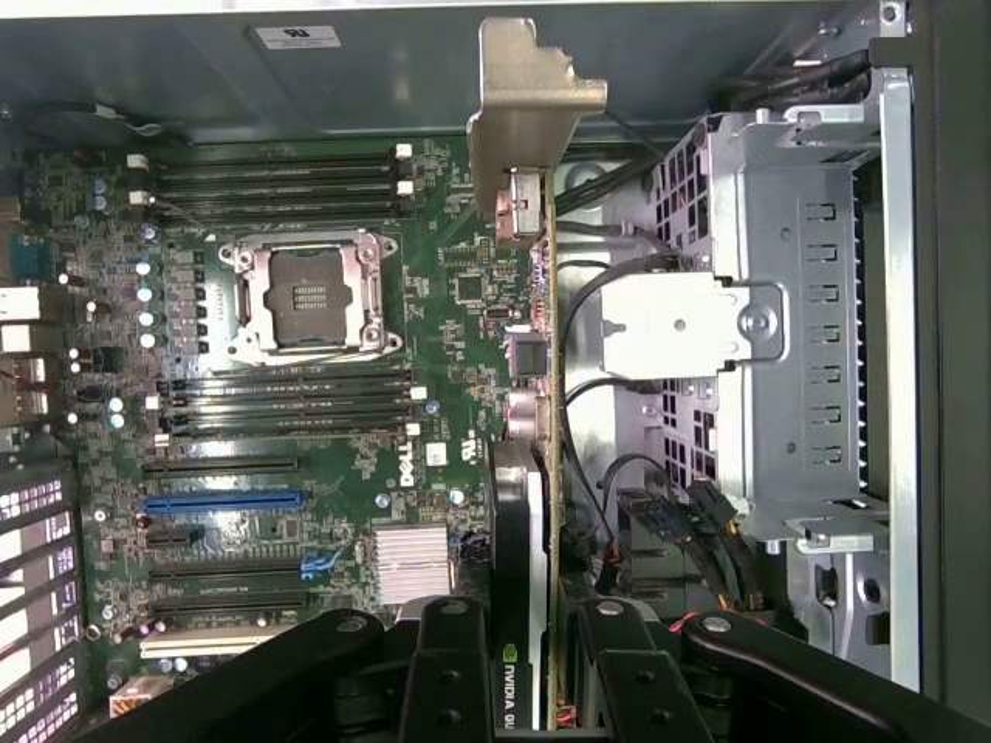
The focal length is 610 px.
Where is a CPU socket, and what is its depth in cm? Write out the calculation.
Location: (307, 285)
Opposite edges: (238, 300), (382, 294)
Size in the image = sqrt((382 - 238)**2 + (300 - 294)**2) = 144 px
Physical size ~ 8.3 cm
Depth = focal length * physical size / size in the image = 610 * 8.3 / 144 = 35.2 cm
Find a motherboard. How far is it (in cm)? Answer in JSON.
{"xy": [290, 313], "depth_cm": 35.1}
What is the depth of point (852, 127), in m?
0.227
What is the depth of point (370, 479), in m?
0.359
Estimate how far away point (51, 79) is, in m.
0.263
